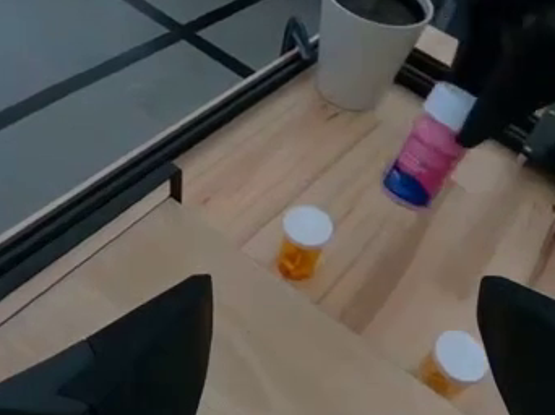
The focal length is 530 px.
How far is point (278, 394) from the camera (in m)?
0.294
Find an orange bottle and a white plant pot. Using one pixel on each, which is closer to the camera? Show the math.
Orange bottle: at (302, 245), depth ≈ 47.0 cm
White plant pot: at (374, 36), depth ≈ 60.3 cm
Depths: 47.0 < 60.3
Closer: orange bottle
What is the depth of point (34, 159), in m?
1.587
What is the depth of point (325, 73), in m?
0.683
